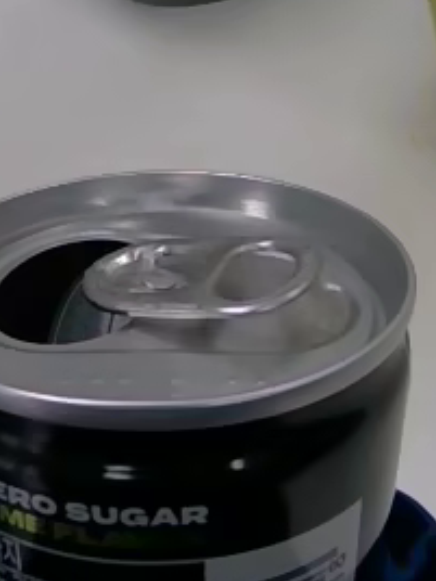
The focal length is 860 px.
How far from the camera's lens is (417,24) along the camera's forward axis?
43.8 centimetres

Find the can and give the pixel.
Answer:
[163, 473]

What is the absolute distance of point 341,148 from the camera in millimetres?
402

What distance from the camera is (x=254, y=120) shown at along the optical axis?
42.8 cm

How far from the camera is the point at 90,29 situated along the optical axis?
0.52 metres

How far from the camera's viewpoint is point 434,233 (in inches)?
14.18

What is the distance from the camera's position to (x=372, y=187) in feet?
1.26

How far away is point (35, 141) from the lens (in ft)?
1.52

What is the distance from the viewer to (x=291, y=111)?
42.6 cm
